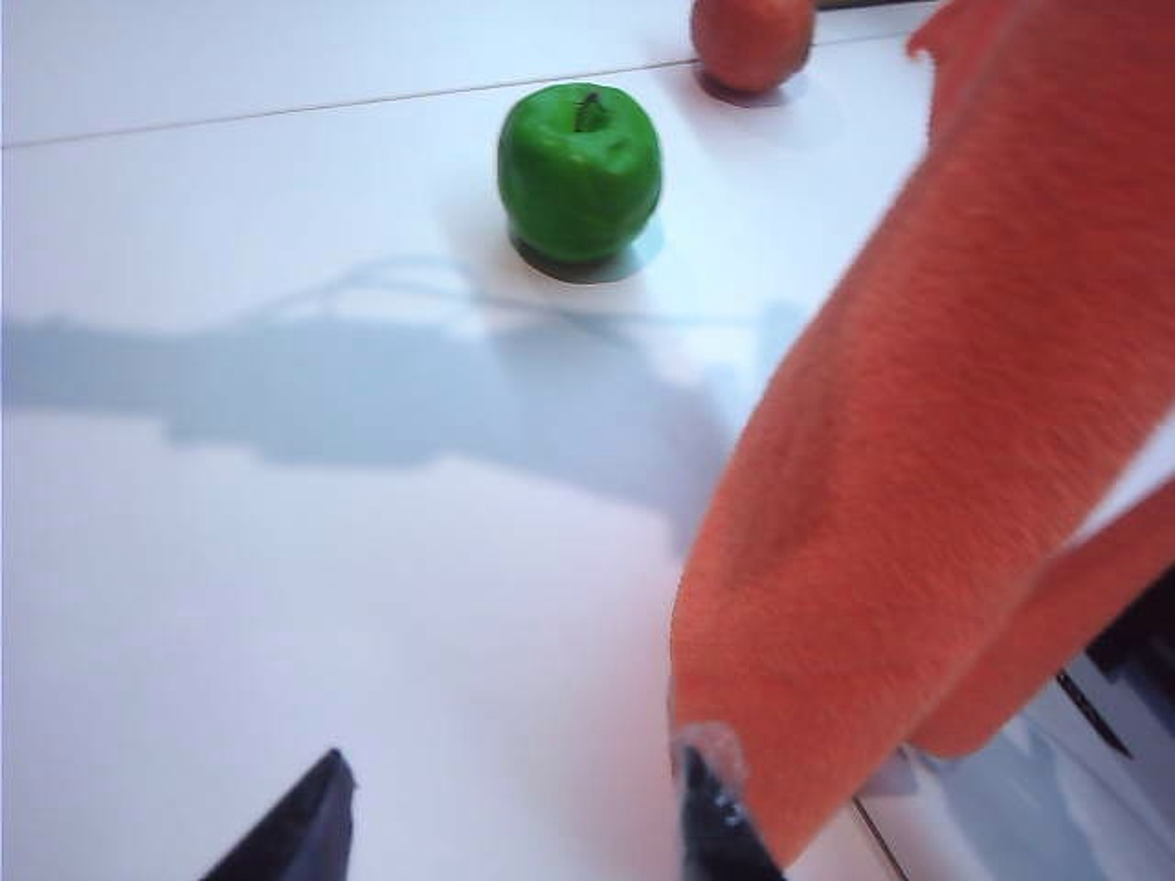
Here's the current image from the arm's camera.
Width across the green apple, please. In cm, please. Answer: 7.6 cm wide.
Estimate the distance from the camera to the green apple. In cm, please. Answer: It's 37.1 cm away.
Work out how far the green apple at x=577, y=167 is from the orange fruit at x=751, y=37. In cm, please. Answer: About 18.0 cm.
What's the depth to the orange fruit? In cm, please. Answer: 47.7 cm, roughly.
